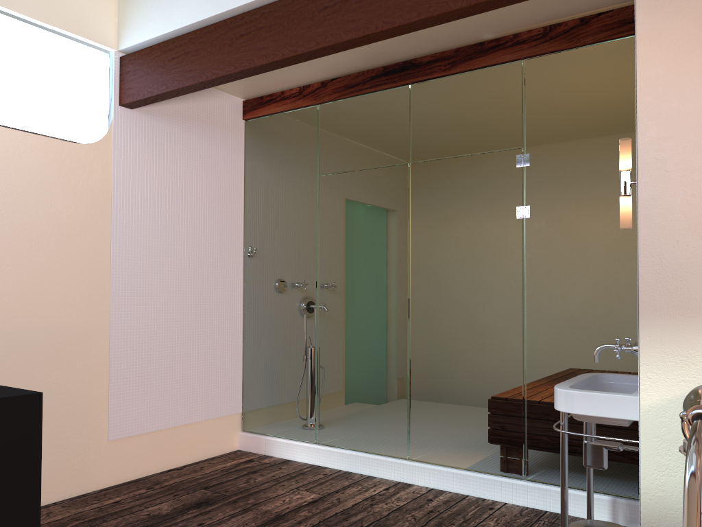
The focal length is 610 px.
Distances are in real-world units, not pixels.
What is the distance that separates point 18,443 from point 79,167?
185cm

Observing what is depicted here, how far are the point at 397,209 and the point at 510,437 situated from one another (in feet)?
4.77

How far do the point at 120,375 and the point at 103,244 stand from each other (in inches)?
30.0

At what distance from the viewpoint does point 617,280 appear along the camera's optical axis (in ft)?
9.68

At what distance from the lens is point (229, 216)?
426 centimetres

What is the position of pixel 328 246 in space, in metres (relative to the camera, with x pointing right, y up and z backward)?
(-0.14, 0.27, -3.94)

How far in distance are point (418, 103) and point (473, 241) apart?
921 millimetres

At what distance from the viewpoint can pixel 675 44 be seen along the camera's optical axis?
1922mm

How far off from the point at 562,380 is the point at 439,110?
65.6 inches

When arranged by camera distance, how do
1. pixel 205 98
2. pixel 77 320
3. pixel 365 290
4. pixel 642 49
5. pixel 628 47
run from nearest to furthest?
pixel 642 49, pixel 628 47, pixel 77 320, pixel 365 290, pixel 205 98

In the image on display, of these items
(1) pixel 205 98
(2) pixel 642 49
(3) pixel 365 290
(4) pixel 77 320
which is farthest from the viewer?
(1) pixel 205 98

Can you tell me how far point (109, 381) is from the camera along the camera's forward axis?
347 cm

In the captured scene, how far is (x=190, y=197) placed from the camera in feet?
13.0

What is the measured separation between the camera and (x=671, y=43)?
1929mm

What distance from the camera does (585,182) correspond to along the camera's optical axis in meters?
3.05

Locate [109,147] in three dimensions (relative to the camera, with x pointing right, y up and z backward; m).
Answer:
(-1.39, 0.80, -3.50)

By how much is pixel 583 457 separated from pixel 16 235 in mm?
2857

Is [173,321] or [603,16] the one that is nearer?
[603,16]

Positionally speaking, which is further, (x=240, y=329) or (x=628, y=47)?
(x=240, y=329)

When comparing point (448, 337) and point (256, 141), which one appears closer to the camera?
point (448, 337)

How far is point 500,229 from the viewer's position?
329 centimetres

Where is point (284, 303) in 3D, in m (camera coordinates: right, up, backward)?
(-0.46, -0.11, -4.14)

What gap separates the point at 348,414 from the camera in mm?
3842
